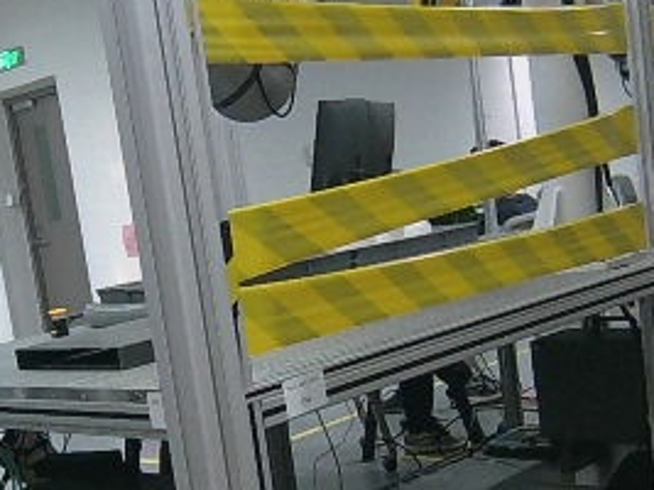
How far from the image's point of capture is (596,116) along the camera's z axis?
7.239ft

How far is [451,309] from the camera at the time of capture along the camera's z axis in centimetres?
179.7

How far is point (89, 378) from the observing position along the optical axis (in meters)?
1.780

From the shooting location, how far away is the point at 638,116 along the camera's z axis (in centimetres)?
227.1

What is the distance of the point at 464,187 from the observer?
1881 millimetres

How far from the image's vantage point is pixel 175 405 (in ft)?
1.878

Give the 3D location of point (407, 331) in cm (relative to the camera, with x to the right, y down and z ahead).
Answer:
(12.0, 13.0, 170.2)

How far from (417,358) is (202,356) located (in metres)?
1.155

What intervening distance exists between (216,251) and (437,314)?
3.998ft

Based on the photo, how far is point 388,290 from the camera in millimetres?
1729

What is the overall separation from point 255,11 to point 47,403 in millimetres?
670

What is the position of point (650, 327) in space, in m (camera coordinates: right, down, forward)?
(0.640, 0.166, 2.305)

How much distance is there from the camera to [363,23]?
1.719 metres

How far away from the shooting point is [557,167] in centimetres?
209.3

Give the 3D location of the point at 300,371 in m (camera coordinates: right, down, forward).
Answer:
(-0.036, 0.170, 1.532)
